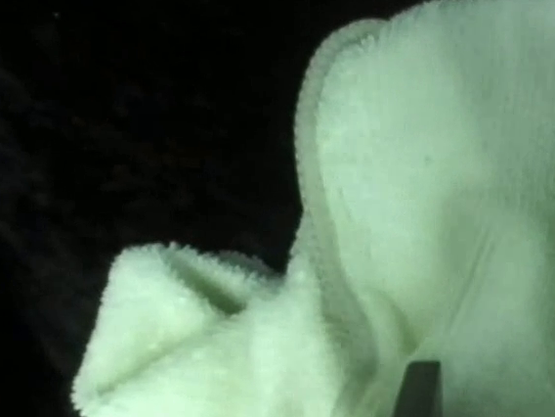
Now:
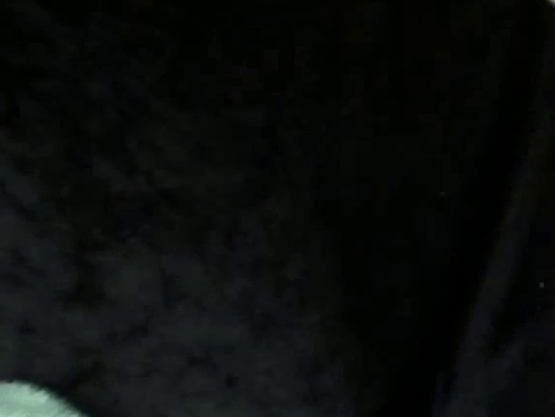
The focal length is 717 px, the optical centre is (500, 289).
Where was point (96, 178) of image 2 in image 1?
hidden
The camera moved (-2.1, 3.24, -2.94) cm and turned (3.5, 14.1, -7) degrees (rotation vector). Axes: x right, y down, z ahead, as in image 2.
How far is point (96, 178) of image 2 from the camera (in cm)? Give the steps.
Match in image 1: hidden, so can't triangulate
Estimated depth: about 21.6 cm
